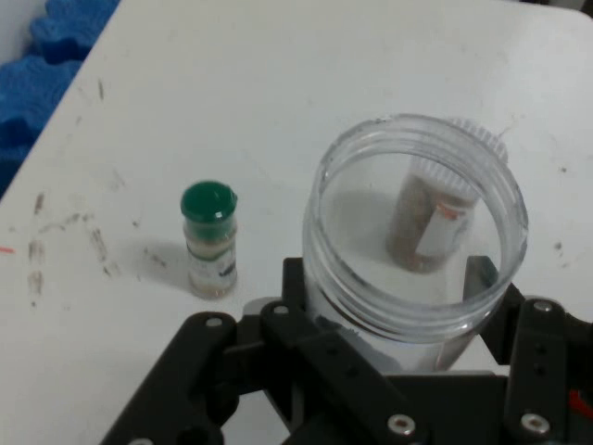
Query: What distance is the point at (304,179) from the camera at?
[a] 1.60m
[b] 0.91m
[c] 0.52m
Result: [c] 0.52m
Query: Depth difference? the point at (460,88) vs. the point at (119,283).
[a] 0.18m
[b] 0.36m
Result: [a] 0.18m
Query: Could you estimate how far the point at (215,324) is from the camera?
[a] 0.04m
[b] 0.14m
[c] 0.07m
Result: [b] 0.14m
